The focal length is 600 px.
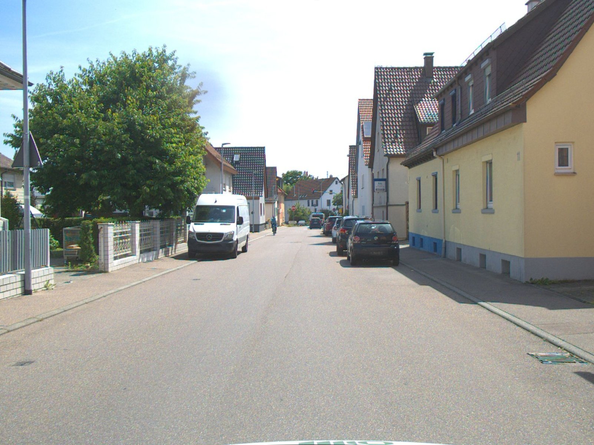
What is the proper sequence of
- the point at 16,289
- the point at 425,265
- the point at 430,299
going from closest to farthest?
the point at 430,299 → the point at 16,289 → the point at 425,265

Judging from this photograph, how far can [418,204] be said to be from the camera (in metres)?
26.8

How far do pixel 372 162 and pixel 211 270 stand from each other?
28.1 metres

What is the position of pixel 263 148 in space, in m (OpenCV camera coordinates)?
(-3.98, -8.53, 72.17)

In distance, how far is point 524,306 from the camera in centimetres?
990

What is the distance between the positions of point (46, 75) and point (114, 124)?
14.0ft

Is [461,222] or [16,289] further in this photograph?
[461,222]

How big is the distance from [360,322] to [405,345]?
5.43 feet

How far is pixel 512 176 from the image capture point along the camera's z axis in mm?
14028

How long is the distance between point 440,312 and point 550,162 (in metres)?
5.59

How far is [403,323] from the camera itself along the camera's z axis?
8734mm

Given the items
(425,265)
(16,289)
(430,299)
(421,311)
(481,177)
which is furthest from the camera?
(425,265)

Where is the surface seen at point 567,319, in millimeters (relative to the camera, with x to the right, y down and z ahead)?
(3918, 1335, 8586)

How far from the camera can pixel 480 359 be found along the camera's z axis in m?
6.52

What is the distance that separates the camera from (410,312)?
32.2ft

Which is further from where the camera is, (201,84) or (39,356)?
(201,84)

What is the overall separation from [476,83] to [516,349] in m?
13.8

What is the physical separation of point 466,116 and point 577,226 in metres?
8.15

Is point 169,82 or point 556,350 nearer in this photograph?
point 556,350

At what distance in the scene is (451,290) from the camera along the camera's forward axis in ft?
41.3

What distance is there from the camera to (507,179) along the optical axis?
47.3 ft

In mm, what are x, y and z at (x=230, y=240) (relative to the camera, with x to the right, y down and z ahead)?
(-2643, 668, 23951)

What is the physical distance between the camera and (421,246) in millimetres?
25998
